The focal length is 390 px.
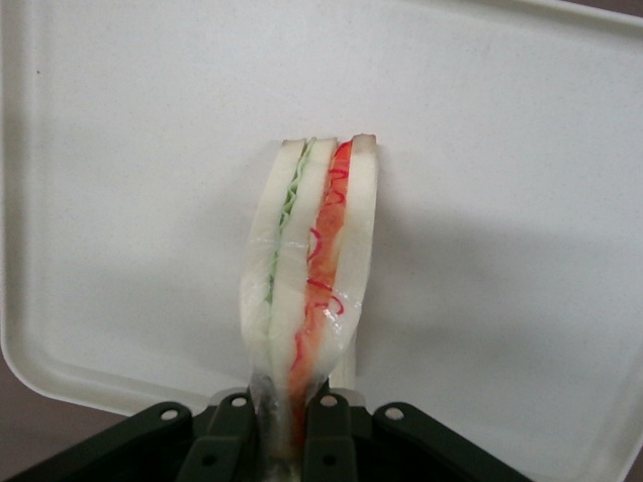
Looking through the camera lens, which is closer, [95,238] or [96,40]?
[96,40]

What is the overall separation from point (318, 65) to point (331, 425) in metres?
0.16

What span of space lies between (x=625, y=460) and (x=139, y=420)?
27.4 centimetres

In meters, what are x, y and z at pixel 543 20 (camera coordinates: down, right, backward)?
(-0.101, 0.102, -0.179)

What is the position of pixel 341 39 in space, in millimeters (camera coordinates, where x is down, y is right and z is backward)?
(-97, 10, -189)

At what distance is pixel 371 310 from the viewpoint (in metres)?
0.22

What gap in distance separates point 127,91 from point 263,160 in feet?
0.26

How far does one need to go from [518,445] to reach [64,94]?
0.33 meters

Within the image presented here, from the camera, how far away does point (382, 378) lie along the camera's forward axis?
0.23 metres

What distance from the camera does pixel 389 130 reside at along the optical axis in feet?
0.65

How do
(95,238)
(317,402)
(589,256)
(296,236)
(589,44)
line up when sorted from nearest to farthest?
(317,402)
(296,236)
(589,44)
(589,256)
(95,238)

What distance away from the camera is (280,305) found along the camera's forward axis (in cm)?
12.9

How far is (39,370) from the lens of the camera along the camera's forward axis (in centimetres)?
24.7

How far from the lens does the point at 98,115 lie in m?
0.21

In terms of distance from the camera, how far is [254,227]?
0.493 ft

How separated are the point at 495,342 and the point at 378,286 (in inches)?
2.94

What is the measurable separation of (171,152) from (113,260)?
74mm

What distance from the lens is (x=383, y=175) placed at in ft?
0.67

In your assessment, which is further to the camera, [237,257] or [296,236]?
[237,257]

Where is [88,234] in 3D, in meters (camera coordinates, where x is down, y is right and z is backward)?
(-0.003, -0.134, -0.226)

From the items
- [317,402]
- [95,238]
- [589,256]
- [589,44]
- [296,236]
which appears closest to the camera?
[317,402]

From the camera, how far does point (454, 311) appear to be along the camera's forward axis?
21.8 cm
